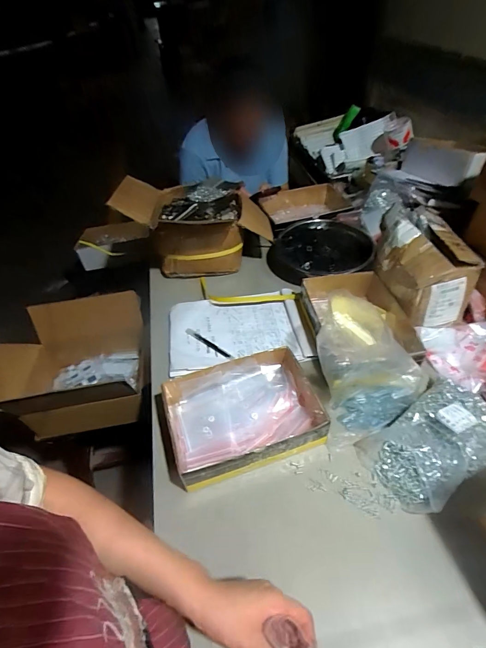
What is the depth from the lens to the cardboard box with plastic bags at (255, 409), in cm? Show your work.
Edge pixels: (163, 445), (314, 390)
Real size across the view ≈ 28.4 cm
Apparent size = sqrt((314 - 163)^2 + (445 - 390)^2) = 161 px
Focal length ≈ 350 px
Distance from the camera = focal length * real size / apparent size = 350 * 28.4 / 161 = 61.7 cm
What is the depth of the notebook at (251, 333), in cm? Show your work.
Edge pixels: (168, 353), (310, 336)
Real size across the view ≈ 32.1 cm
Apparent size = sqrt((310 - 168)^2 + (353 - 336)^2) = 143 px
Distance from the camera = focal length * real size / apparent size = 350 * 32.1 / 143 = 78.6 cm
